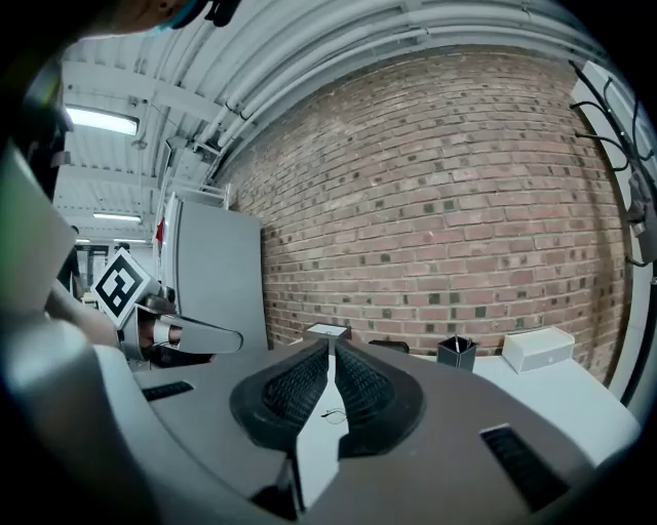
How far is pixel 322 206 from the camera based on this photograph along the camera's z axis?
786 mm

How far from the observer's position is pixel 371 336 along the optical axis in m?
0.65

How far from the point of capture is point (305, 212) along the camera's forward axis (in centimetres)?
84.9

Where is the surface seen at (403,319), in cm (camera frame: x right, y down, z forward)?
(29.5, 23.0, 57.9)

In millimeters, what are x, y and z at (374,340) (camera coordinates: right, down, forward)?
(173, 316, 579)

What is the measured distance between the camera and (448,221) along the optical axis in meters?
0.50

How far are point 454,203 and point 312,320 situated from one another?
2.814 ft

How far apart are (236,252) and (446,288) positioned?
3.395ft

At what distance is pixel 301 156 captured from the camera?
0.88 m

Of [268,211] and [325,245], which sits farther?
[268,211]

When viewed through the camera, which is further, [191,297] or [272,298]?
[272,298]

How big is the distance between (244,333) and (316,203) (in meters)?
0.86

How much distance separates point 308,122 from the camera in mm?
857

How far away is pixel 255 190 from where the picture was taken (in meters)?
1.14

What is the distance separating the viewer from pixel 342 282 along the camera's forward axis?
72.7 cm

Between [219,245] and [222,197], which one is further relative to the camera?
[222,197]

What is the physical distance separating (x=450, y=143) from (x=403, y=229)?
1.463 ft
